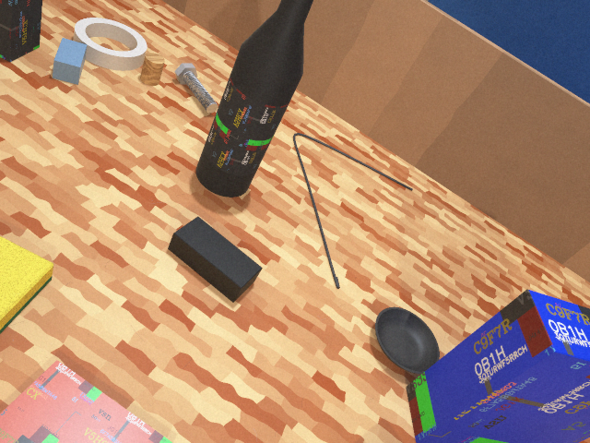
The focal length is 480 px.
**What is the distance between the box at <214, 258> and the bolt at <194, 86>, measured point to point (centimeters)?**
34.5 cm.

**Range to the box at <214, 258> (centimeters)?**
52.1 cm.

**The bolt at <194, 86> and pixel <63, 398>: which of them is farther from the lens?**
The bolt at <194, 86>.

